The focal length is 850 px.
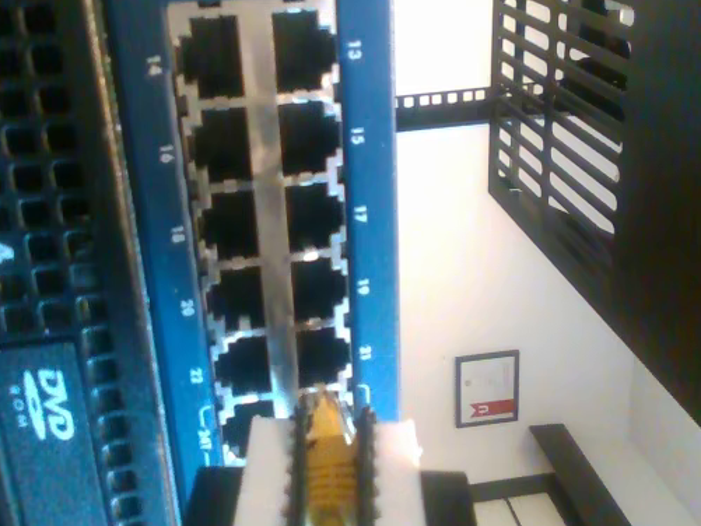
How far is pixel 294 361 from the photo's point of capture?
0.155 metres

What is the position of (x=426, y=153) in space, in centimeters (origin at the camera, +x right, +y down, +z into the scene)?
(24.4, -35.4, 274.2)

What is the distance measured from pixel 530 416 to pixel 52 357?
3380 millimetres

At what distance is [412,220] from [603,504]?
3.959ft

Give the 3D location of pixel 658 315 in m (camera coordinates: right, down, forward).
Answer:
(0.133, 0.023, 0.371)

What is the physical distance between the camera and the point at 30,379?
0.443 feet

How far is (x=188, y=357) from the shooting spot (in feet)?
0.492

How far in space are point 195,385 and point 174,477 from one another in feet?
0.060

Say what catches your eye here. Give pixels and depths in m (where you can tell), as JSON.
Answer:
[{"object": "cable", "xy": [328, 456]}, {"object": "blue network switch", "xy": [281, 197], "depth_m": 0.141}]

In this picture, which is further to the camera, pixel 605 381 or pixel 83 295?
pixel 605 381

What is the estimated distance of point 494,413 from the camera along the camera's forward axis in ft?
10.979

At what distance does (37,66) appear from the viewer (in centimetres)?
11.7

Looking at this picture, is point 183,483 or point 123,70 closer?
point 123,70

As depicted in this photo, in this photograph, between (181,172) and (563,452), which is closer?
(181,172)

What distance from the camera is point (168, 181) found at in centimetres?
13.5

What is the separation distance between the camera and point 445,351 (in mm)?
3162

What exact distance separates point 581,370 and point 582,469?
0.370m

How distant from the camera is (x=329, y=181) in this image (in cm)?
14.2
